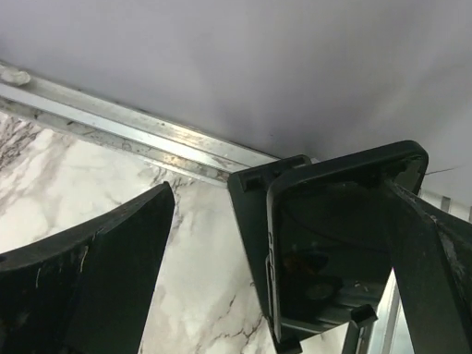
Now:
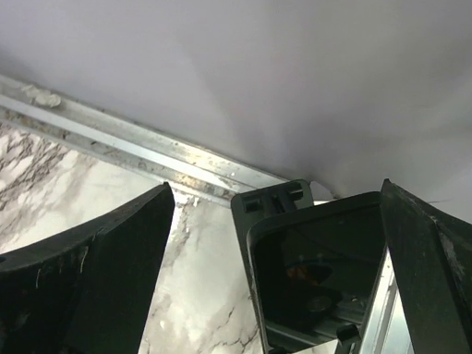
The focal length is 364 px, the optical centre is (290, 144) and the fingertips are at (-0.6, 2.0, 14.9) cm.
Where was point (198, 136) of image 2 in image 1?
[186, 116]
